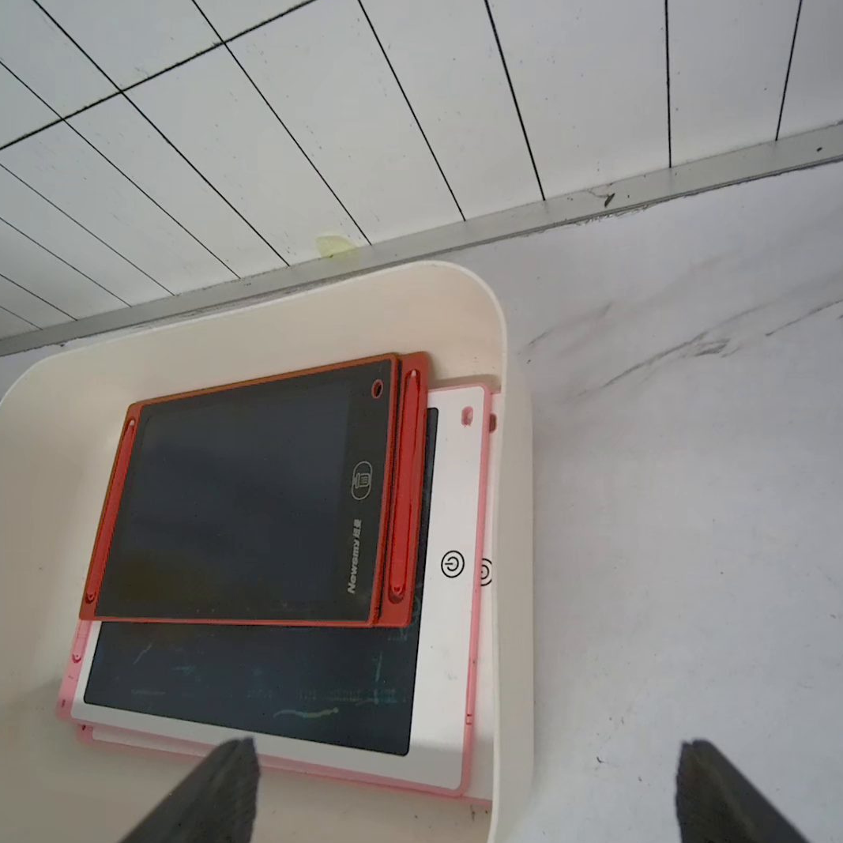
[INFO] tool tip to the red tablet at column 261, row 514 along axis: 21 cm.
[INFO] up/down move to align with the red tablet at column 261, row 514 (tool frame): 8 cm down.
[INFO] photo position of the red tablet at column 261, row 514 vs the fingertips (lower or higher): Higher.
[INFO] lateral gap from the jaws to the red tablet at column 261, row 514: 12 cm to the left.
